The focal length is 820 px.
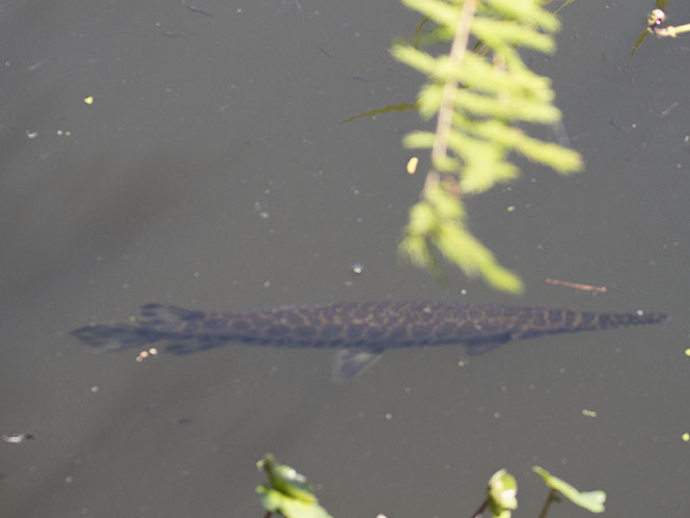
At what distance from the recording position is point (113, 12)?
4535mm

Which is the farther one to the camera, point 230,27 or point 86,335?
point 230,27

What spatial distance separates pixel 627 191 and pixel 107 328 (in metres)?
2.55

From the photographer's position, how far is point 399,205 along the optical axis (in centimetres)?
392

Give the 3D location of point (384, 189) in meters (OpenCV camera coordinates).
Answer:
(0.19, -0.34, 3.98)

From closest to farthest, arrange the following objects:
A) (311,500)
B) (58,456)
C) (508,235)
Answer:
(311,500) → (58,456) → (508,235)

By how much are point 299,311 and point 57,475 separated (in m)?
1.20

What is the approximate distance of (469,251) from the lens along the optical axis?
188 cm

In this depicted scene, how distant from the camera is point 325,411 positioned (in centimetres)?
346

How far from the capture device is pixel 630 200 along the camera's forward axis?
4.01 m

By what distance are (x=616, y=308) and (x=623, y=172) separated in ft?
2.44

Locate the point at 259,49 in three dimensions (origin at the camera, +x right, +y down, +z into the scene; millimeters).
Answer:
(-454, -1118, 4424)

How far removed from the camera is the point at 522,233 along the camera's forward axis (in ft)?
12.8

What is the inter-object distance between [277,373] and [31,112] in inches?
73.5

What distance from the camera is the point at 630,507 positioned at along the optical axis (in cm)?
332

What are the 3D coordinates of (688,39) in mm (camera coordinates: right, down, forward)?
(1892, -1203, 4538)

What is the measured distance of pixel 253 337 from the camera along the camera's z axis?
3584 millimetres

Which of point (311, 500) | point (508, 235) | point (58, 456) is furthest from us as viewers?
point (508, 235)

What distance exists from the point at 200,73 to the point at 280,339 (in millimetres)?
1593

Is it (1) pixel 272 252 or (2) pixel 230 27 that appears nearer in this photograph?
(1) pixel 272 252

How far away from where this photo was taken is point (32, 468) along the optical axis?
3216 millimetres

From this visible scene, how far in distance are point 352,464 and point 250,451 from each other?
0.42 m

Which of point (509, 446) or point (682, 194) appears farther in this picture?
point (682, 194)
